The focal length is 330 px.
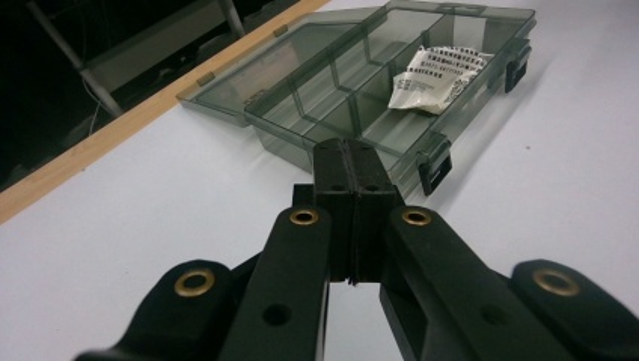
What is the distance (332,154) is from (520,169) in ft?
0.50

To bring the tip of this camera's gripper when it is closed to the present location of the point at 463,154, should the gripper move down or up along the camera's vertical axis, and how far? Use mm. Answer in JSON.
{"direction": "up", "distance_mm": 20}

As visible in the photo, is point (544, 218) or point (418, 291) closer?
point (418, 291)

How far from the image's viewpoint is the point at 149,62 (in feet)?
5.10

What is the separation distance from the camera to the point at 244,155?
272 millimetres

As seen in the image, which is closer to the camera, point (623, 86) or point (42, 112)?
point (623, 86)

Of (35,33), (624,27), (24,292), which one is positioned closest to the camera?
(24,292)

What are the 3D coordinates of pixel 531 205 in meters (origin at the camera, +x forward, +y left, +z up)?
(0.186, -0.121, -0.014)

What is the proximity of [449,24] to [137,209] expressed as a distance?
305mm

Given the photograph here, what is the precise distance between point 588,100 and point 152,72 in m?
2.16

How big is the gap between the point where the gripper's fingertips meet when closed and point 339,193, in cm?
2.6

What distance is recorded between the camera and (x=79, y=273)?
226 mm

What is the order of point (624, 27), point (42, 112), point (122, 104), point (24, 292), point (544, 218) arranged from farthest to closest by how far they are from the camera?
point (122, 104) → point (42, 112) → point (624, 27) → point (24, 292) → point (544, 218)

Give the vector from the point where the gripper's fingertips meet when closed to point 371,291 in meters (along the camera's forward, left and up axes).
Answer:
(0.062, -0.018, -0.057)

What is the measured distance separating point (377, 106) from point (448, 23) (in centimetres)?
10.9

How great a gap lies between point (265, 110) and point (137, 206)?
12.7 centimetres

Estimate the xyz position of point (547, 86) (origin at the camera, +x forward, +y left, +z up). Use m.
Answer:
(0.248, -0.175, 0.072)

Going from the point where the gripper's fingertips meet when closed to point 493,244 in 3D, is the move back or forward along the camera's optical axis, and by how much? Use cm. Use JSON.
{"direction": "forward", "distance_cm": 6.3}

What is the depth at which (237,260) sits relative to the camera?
0.20 m

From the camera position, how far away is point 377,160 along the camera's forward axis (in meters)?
0.10

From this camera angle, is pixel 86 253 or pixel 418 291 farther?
pixel 86 253

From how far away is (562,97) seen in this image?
0.778ft

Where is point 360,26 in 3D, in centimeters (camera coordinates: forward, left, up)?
(29.9, -3.8, 14.2)

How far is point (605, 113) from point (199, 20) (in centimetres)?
183.3

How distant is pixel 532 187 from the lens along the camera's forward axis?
0.633 feet

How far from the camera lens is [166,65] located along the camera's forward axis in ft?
6.50

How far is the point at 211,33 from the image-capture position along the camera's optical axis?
2.09 m
